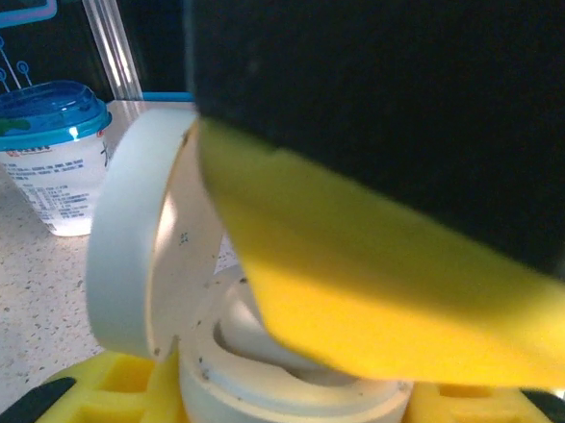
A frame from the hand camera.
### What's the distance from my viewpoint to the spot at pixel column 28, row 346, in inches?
Its depth is about 9.2 inches.

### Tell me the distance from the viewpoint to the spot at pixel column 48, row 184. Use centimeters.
Maybe 28.9 centimeters.

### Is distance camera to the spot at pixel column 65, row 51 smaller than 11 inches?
no

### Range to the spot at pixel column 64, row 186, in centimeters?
Approximately 29.2 centimeters.

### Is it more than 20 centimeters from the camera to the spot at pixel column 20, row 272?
yes

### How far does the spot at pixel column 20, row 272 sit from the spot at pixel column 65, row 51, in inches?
Somewhere around 18.3 inches.

